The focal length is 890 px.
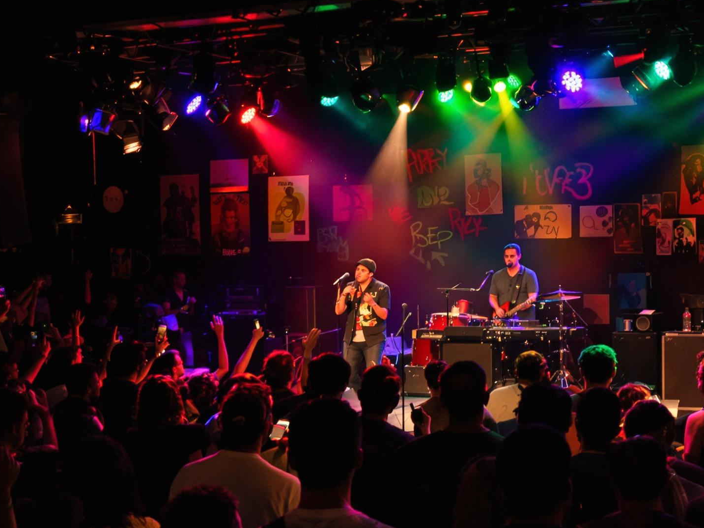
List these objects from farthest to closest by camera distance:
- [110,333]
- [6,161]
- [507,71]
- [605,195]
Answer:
[605,195] > [110,333] > [507,71] > [6,161]

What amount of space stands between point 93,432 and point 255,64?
5489 mm

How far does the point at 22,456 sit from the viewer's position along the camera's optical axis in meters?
3.03

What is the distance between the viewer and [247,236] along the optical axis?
529 inches

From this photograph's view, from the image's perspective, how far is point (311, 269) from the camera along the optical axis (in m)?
13.2

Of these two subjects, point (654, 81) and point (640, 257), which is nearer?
point (654, 81)

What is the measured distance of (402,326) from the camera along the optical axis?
10716mm

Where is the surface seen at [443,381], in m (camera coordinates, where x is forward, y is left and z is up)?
(3.44, -0.36, -0.46)

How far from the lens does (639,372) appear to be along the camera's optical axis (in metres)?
10.6

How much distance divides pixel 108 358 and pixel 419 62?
4.78m

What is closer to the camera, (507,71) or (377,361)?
(507,71)

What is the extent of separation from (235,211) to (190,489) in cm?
1161

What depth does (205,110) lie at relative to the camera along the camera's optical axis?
13.1 m

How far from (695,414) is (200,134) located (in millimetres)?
10617

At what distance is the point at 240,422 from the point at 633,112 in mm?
9541

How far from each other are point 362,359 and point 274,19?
4096 millimetres

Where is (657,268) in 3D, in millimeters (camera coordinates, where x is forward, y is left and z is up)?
(11381, -3986, -57)

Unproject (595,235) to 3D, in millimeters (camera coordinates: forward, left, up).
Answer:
(11702, -3255, 381)

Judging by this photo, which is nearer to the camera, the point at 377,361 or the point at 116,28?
the point at 116,28

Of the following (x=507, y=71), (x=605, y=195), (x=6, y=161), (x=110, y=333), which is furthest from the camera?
(x=605, y=195)

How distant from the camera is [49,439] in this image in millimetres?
4319

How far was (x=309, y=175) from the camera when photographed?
13.1 m

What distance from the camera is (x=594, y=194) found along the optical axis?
38.4 ft
